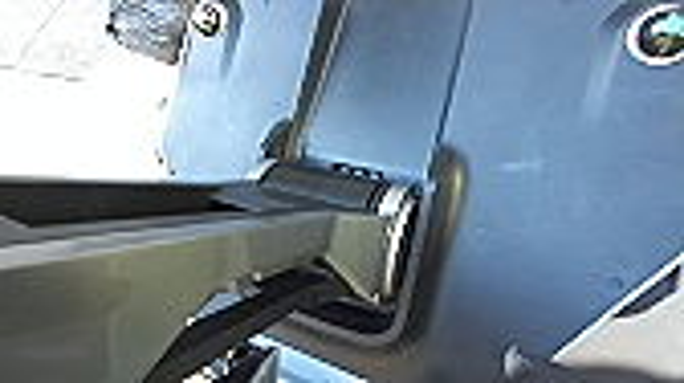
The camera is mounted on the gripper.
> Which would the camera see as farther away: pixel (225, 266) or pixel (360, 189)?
pixel (360, 189)
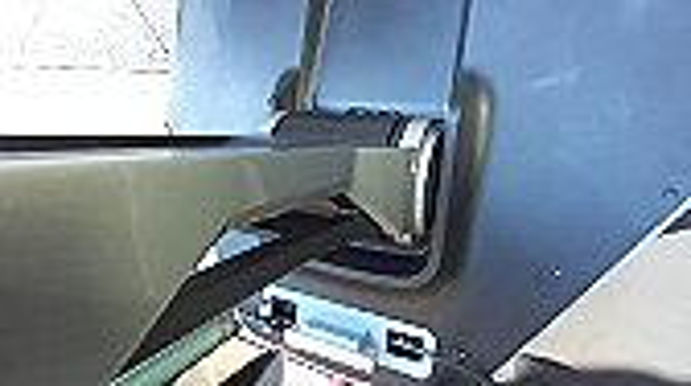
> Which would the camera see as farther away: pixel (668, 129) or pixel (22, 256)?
pixel (668, 129)
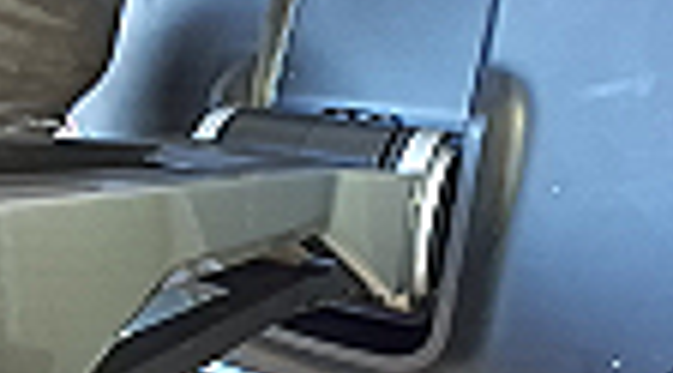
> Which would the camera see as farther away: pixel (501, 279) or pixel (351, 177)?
pixel (501, 279)
